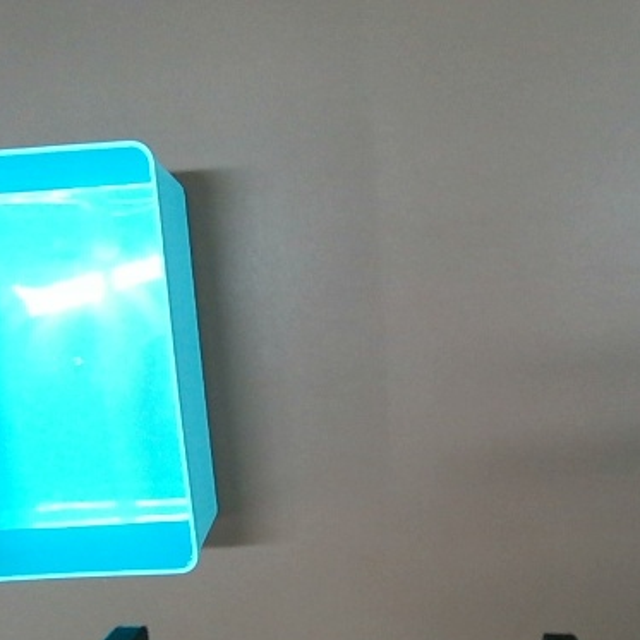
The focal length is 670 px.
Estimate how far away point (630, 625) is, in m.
0.632
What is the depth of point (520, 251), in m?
0.571
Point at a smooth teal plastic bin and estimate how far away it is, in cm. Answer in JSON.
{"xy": [14, 283], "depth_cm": 57.6}
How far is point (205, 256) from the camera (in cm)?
57.2
